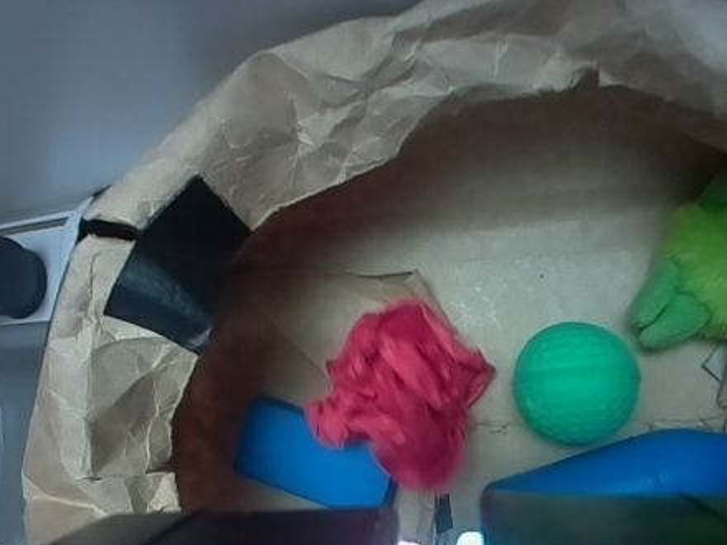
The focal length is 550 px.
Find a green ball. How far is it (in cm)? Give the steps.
Location: (577, 379)
Edges: (514, 383), (638, 383)
Apparent size = 638 - 514 = 124 px
Real size ~ 3.8 cm
Distance from the camera = focal length * real size / apparent size = 550 * 3.8 / 124 = 16.9 cm
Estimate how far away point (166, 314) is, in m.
0.12
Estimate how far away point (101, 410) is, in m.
0.12
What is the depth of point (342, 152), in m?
0.14
